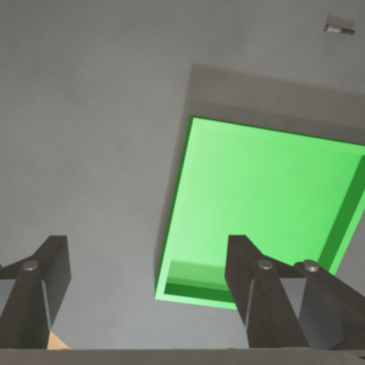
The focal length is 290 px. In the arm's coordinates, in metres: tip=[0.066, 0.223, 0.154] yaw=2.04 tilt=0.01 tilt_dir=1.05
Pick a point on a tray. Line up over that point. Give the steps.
Tray: pixel (259, 202)
Going straight down, the gripper lands at: (146, 177)
Gap right in the image ≈ 0.088 m
Gap up in the image ≈ -0.020 m
Image right, in the arm's axes = (cos(yaw), sin(yaw)) = (cos(2.04), sin(2.04)) = (-0.452, 0.892)
Image up, in the arm's axes = (-sin(yaw), cos(yaw)) = (-0.892, -0.452)
Move = gap right × image right + gap up × image up = 0.088 × (-0.452, 0.892) + (-0.020) × (-0.892, -0.452) = (-0.022, 0.088) m
Target = tip + move = (0.066, 0.223) + (-0.022, 0.088) = (0.044, 0.311) m
Distance to move = √((-0.022)² + 0.088²) = 0.091 m
Lined up before moving (within 0.02 m)? 0.091 ≥ 0.02, so no
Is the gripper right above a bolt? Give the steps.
Bolt: pixel (338, 30)
Going straight down, the gripper lands at: (146, 177)
Gap right in the image ≈ 0.123 m
Gap up in the image ≈ 0.099 m
Image right, in the arm's axes = (cos(yaw), sin(yaw)) = (cos(2.04), sin(2.04)) = (-0.452, 0.892)
Image up, in the arm's axes = (-sin(yaw), cos(yaw)) = (-0.892, -0.452)
Move = gap right × image right + gap up × image up = 0.123 × (-0.452, 0.892) + 0.099 × (-0.892, -0.452) = (-0.144, 0.065) m
Target = tip + move = (0.066, 0.223) + (-0.144, 0.065) = (-0.078, 0.288) m
Distance to move = √((-0.144)² + 0.065²) = 0.158 m
Lined up (within 0.02 m)? 0.158 ≥ 0.02, so no
